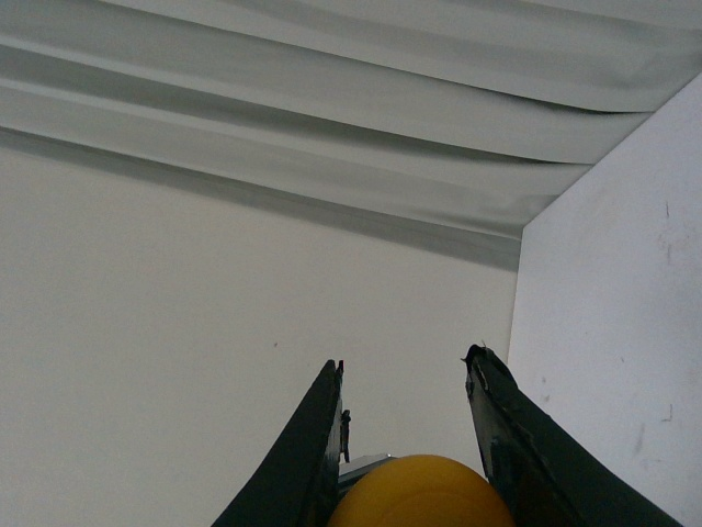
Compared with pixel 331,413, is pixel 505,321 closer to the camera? No.
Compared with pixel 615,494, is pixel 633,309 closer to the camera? No.
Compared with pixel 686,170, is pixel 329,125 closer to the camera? No.
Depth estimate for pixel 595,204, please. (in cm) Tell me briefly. Somewhere near 61.2 centimeters.
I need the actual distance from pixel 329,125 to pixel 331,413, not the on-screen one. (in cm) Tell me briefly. Roughly 57.6 centimeters.
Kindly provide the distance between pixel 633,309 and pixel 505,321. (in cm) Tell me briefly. Close to 34.5 centimeters.
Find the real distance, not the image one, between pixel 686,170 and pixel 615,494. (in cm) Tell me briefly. Straight line: 51.4 centimeters.
